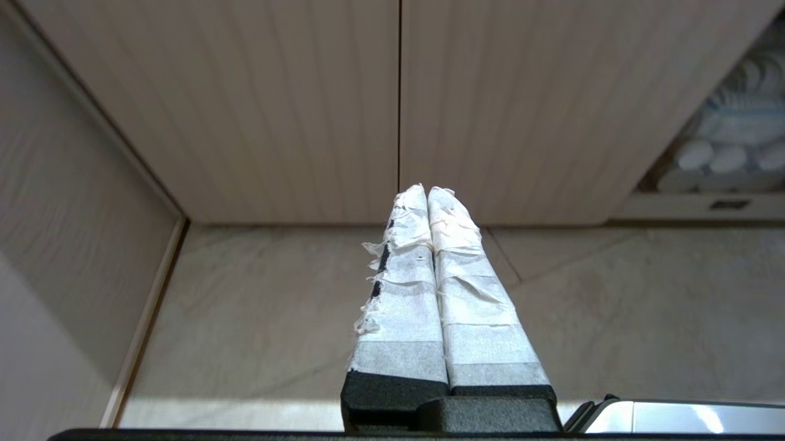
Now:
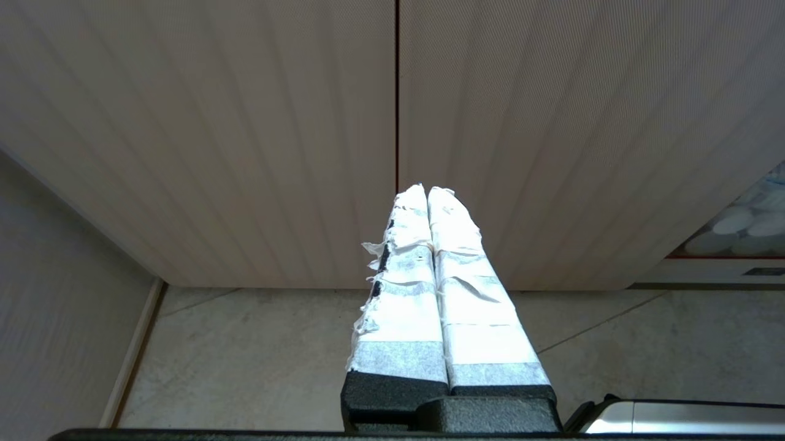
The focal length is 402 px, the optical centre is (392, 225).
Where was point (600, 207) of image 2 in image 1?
[572, 127]
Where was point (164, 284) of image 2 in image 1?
[187, 221]
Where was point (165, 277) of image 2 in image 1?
[188, 212]
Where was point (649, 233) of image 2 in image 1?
[618, 156]
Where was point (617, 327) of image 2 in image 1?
[597, 259]
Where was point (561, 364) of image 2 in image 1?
[546, 289]
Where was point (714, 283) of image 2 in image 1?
[685, 221]
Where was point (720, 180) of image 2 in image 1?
[672, 97]
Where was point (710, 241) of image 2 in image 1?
[679, 178]
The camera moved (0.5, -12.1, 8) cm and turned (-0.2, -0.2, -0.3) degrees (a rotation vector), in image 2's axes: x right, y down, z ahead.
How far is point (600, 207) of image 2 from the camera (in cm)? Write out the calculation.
Match in image 1: (572, 127)
Lens distortion: small
With the camera's turn undone = (572, 127) rotated by (0.2, 0.2, 0.3) degrees = (574, 126)
Parallax in y = 126 - 207 = -81 px
Pixels from centre = 126 - 225 = -99 px
Depth = (focal length · move down - pixels from centre · move ahead) / parallax = (402 · (-12.1) - (-99) · 8) / (-81) = (-4864.2 - (-792)) / (-81) = -4072.2 / (-81) = 50.3 cm
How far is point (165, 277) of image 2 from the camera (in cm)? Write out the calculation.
Match in image 1: (188, 212)
Lens distortion: small
With the camera's turn undone = (188, 212) rotated by (0.2, 0.2, 0.3) degrees = (190, 210)
Parallax in y = 210 - 277 = -67 px
Pixels from centre = 210 - 225 = -15 px
Depth = (focal length · move down - pixels from centre · move ahead) / parallax = (402 · (-12.1) - (-15) · 8) / (-67) = (-4864.2 - (-120)) / (-67) = -4744.2 / (-67) = 70.8 cm
